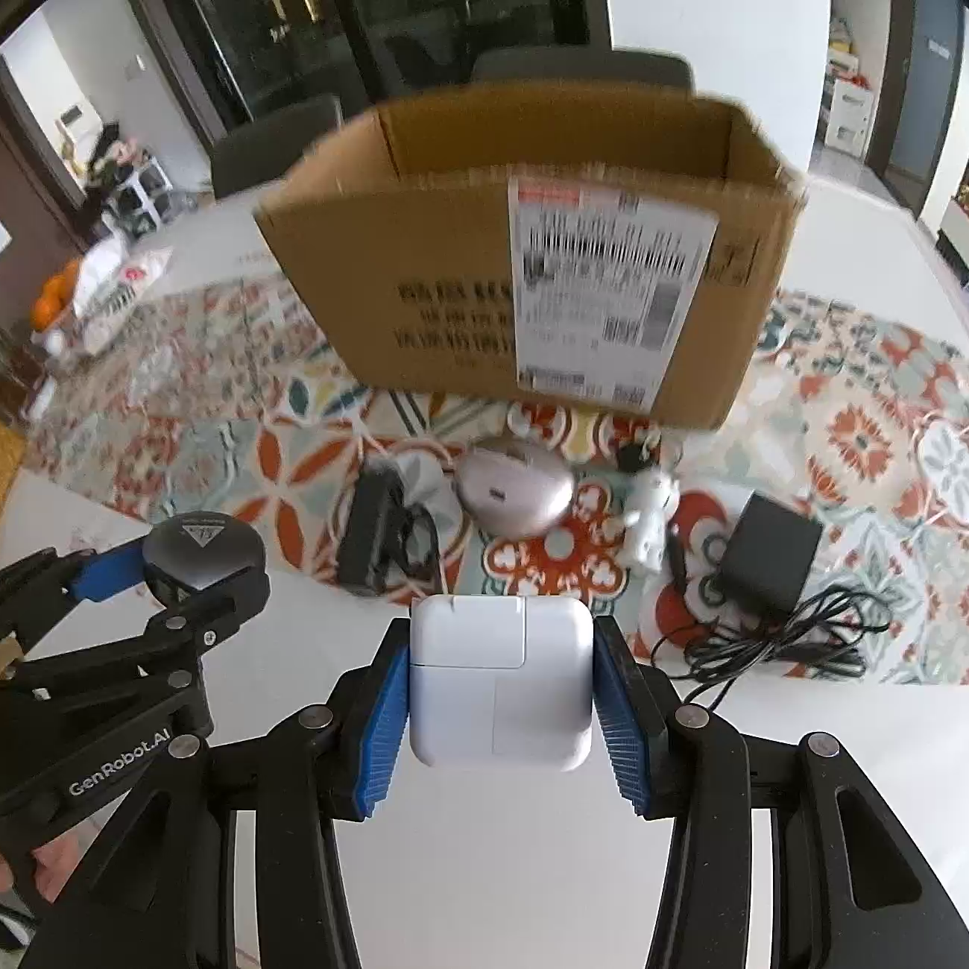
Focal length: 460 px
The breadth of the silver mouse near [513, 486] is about six centimetres.
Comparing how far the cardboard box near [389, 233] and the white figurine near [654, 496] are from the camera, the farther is the white figurine.
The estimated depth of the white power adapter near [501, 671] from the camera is ten centimetres.
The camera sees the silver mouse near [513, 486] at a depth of twenty-two centimetres.
